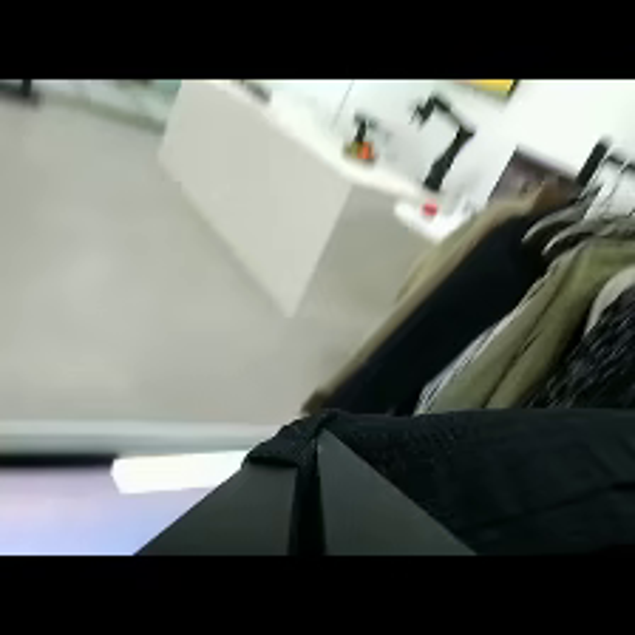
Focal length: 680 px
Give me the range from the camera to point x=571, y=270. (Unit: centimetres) 96.9
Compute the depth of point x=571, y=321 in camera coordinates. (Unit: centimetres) 96.2
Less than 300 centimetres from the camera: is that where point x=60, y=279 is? yes
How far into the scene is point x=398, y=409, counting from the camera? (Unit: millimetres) 1171
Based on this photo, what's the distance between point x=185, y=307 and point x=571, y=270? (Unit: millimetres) 946
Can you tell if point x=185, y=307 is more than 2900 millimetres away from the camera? no
